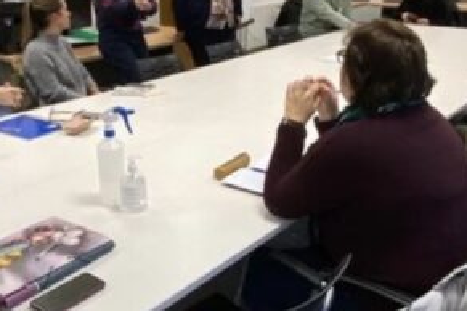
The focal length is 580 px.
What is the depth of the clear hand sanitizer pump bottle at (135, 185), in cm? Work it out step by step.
Edge pixels: (134, 158), (134, 212)
Physical size ≈ 14.1 cm
Size in pixels = 212 - 158 = 54 px
Distance from the camera = focal length * physical size / size in pixels = 580 * 14.1 / 54 = 151.4 cm
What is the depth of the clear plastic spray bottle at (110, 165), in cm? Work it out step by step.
Edge pixels: (107, 112), (114, 207)
Physical size ≈ 25.4 cm
Size in pixels = sqrt((114 - 107)^2 + (207 - 112)^2) = 95 px
Distance from the camera = focal length * physical size / size in pixels = 580 * 25.4 / 95 = 155.1 cm
